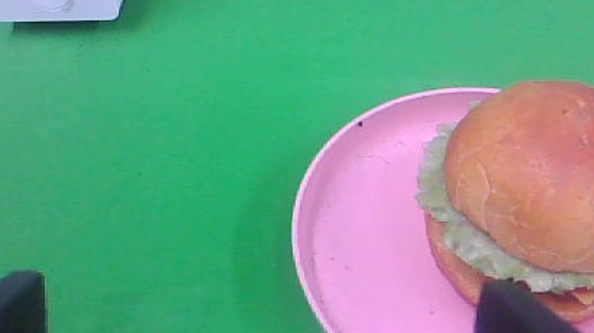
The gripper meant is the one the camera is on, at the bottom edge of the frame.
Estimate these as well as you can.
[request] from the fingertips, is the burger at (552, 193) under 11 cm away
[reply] nope
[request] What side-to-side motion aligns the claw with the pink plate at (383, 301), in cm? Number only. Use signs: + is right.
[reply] +6.4
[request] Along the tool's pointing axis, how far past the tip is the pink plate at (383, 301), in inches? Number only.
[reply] 8.3
